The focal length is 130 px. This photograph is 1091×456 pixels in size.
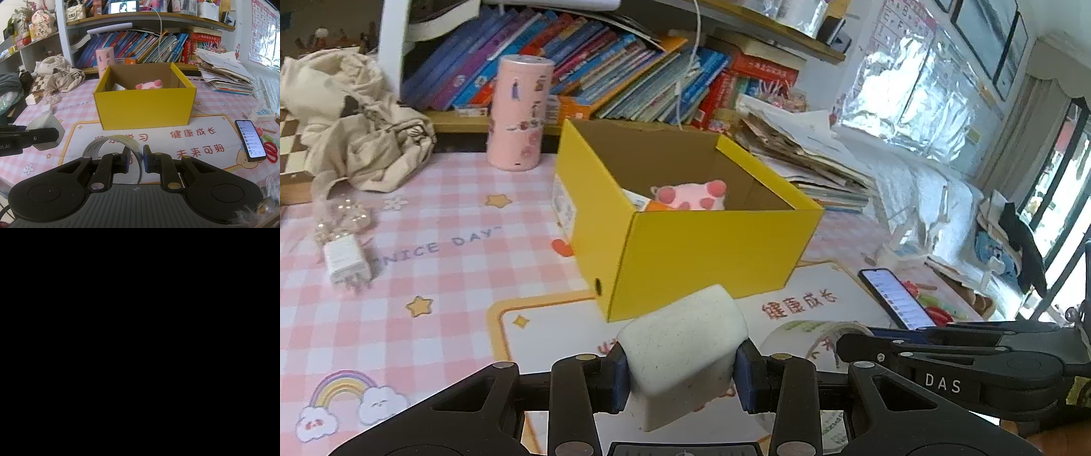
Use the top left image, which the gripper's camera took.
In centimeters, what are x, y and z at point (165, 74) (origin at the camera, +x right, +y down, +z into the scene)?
(11.4, -16.1, 46.9)

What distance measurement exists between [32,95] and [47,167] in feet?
1.44

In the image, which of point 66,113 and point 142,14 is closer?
point 66,113

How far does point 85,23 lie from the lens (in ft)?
1.77

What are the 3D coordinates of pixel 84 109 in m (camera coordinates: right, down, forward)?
(-0.183, -0.025, 0.440)

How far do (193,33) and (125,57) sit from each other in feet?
1.37

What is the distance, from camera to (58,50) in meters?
0.75

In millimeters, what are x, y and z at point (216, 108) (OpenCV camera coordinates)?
(295, -32, 414)

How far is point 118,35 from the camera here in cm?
59.5

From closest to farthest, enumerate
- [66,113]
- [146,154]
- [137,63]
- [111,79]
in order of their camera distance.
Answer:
1. [146,154]
2. [66,113]
3. [111,79]
4. [137,63]

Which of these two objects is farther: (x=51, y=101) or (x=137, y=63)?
(x=137, y=63)

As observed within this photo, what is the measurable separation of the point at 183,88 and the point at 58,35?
978 millimetres

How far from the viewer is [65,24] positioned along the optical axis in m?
0.46

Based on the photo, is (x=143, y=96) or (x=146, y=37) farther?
(x=146, y=37)

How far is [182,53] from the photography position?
65.7 centimetres

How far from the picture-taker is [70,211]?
3.6 centimetres

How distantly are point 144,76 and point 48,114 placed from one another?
386 mm

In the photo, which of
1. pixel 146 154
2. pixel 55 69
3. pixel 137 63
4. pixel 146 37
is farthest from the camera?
pixel 137 63

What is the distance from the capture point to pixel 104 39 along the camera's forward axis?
60.3 centimetres

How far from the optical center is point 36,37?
18.51 inches

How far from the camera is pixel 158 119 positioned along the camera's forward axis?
1.101 feet

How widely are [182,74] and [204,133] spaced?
18.0 centimetres

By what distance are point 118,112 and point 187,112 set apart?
0.584ft
